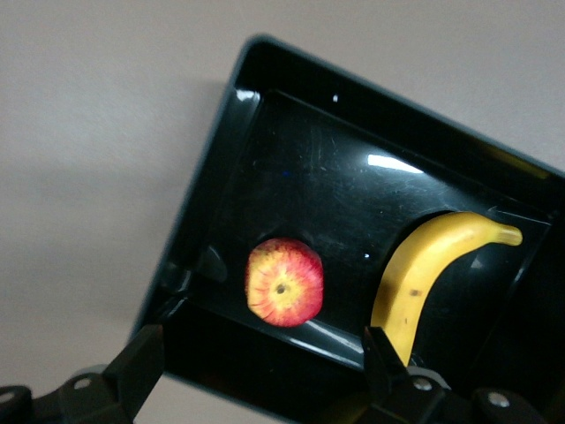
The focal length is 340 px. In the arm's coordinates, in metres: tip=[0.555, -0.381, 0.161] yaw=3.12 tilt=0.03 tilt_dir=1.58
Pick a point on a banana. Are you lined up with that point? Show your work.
Banana: at (452, 234)
Where the gripper would land: (272, 279)
Offset right in the image: about 0.155 m
Offset up in the image: about 0.026 m
Image right, in the arm's axes = (cos(yaw), sin(yaw)) = (cos(3.12), sin(3.12)) = (-1.000, 0.022)
Image up, in the arm's axes = (-sin(yaw), cos(yaw)) = (-0.022, -1.000)
Move = offset right * image right + offset up * image up = 0.155 * (-1.000, 0.022) + 0.026 * (-0.022, -1.000) = (-0.156, -0.023) m
New position = tip + move = (0.555, -0.381) + (-0.156, -0.023) = (0.399, -0.404) m
Distance to move = sqrt((-0.156)^2 + (-0.023)^2) = 0.158 m
Lined up (within 0.02 m)? 0.158 >= 0.02, so no
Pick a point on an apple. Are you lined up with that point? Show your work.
Apple: at (283, 273)
Where the gripper would land: (272, 279)
Offset right in the image: about 0.009 m
Offset up in the image: about 0.004 m
Image right, in the arm's axes = (cos(yaw), sin(yaw)) = (cos(3.12), sin(3.12)) = (-1.000, 0.022)
Image up, in the arm's axes = (-sin(yaw), cos(yaw)) = (-0.022, -1.000)
Move = offset right * image right + offset up * image up = 0.009 * (-1.000, 0.022) + 0.004 * (-0.022, -1.000) = (-0.009, -0.004) m
New position = tip + move = (0.555, -0.381) + (-0.009, -0.004) = (0.546, -0.385) m
Distance to move = sqrt((-0.009)^2 + (-0.004)^2) = 0.010 m
Lined up (within 0.02 m)? 0.010 < 0.02, so yes
